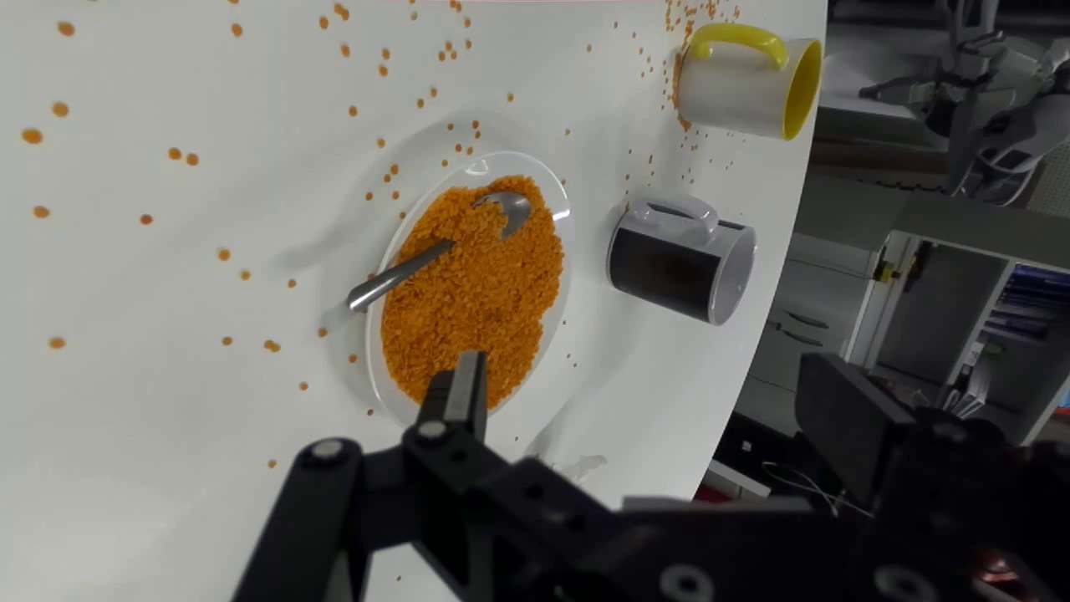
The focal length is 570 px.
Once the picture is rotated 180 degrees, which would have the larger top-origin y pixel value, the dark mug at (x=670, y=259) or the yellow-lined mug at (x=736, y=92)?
the yellow-lined mug

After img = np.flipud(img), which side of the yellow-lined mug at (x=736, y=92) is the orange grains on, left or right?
left

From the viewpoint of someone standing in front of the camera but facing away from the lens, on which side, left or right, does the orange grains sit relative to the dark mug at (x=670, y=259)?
left

